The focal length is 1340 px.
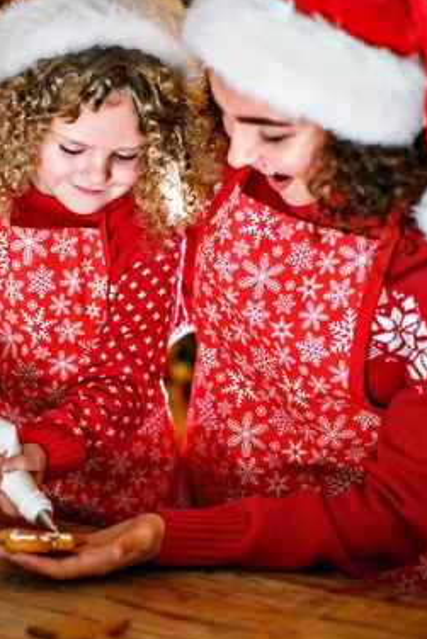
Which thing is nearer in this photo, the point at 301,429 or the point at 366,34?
the point at 366,34

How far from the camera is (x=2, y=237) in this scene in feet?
7.04

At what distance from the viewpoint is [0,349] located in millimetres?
2164

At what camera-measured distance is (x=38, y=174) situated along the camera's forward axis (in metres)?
2.13

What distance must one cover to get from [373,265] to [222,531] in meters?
0.42

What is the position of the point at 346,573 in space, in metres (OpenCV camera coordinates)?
(0.18, 0.34, 1.80)

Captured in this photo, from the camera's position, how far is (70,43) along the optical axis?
2.04 m

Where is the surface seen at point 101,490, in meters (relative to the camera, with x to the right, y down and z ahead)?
(-0.18, 0.28, 2.17)

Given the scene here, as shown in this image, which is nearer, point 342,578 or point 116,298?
point 342,578

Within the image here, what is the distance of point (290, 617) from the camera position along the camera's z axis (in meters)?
1.53

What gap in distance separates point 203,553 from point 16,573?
23 centimetres

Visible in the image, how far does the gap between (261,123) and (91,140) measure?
0.36 m

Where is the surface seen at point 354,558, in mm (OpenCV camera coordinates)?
(189, 320, 1804)

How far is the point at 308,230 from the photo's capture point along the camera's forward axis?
190 centimetres

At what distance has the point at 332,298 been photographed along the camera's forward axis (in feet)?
6.10

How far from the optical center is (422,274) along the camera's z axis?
179 centimetres

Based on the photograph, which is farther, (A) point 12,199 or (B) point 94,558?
(A) point 12,199

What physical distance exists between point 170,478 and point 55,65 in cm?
70

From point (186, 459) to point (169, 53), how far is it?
66 centimetres

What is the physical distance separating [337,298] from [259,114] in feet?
0.97

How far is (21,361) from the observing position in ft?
7.07
